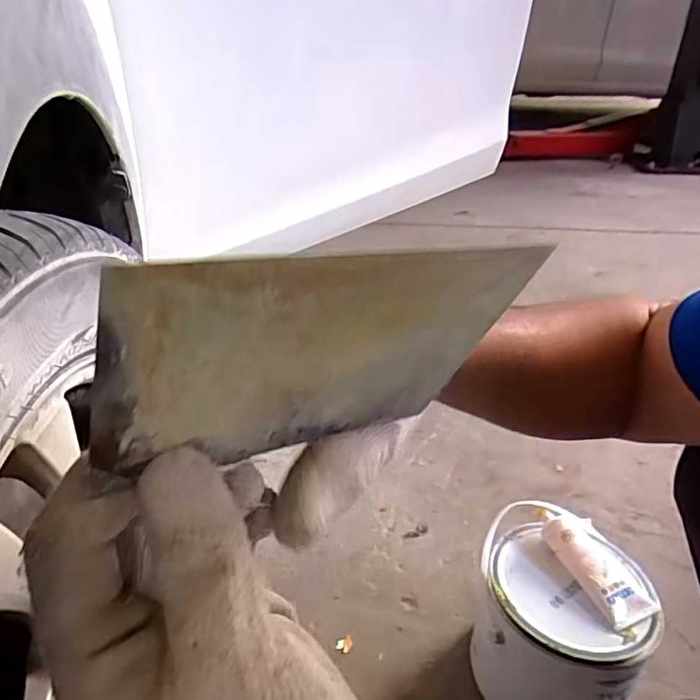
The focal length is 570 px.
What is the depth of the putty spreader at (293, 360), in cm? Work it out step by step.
Edges: (99, 284), (551, 255)
Real size ≈ 13.3 cm
Apparent size = √((551 − 99)² + (284 − 255)²) = 453 px
Depth = focal length × real size ÷ apparent size = 570 × 13.3 ÷ 453 = 16.7 cm
